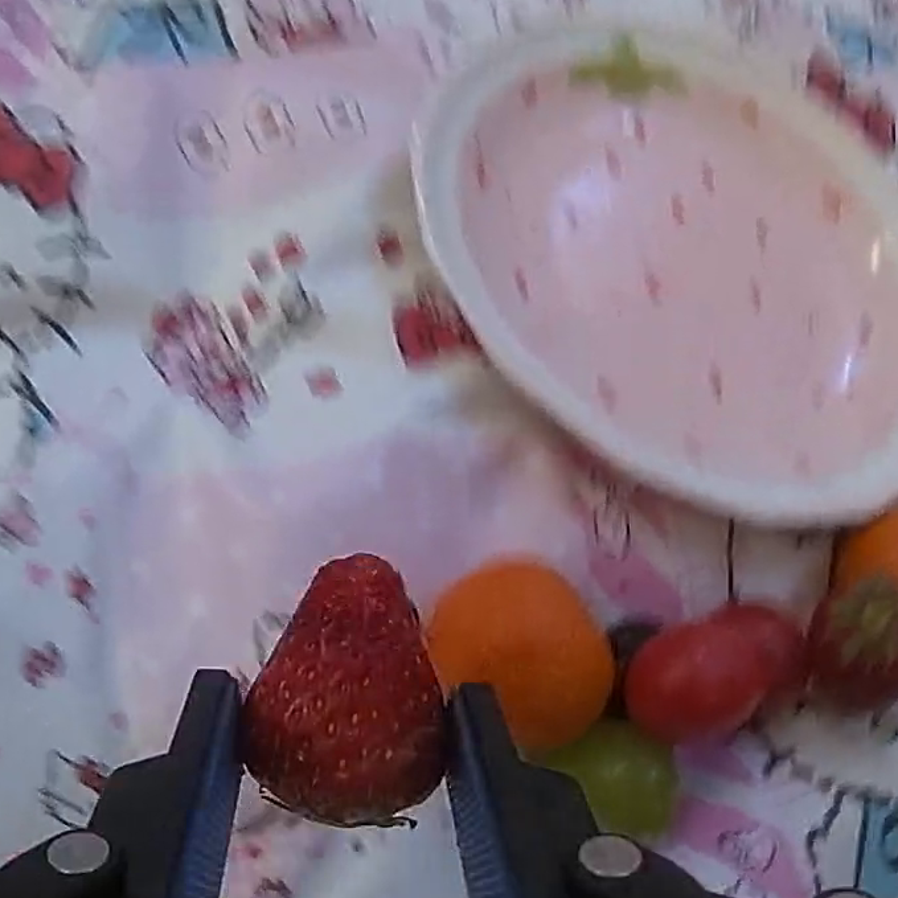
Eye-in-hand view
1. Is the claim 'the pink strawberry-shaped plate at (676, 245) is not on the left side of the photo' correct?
yes
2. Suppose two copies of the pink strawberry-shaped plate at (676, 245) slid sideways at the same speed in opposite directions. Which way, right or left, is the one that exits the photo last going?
left
